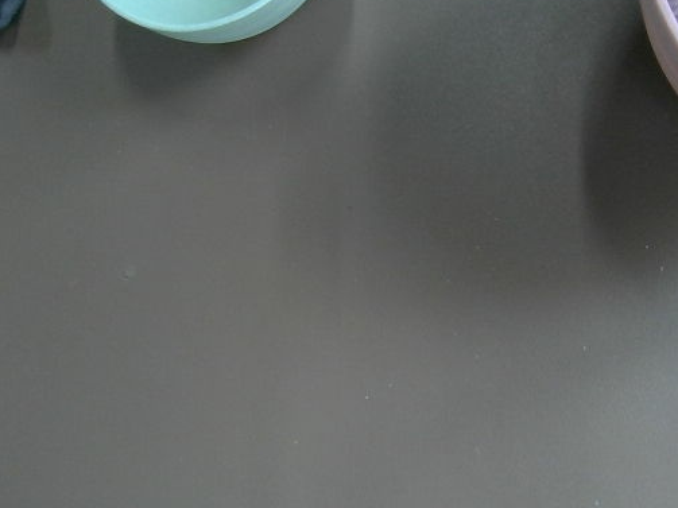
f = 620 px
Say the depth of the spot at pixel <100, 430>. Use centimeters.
33.4cm.
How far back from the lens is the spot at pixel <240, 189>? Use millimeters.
327mm.
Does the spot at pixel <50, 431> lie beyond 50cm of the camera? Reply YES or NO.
NO.
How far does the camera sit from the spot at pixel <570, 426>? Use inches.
10.9in.
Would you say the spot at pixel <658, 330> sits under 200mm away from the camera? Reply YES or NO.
NO.
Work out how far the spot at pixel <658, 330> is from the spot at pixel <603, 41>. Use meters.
0.136m.
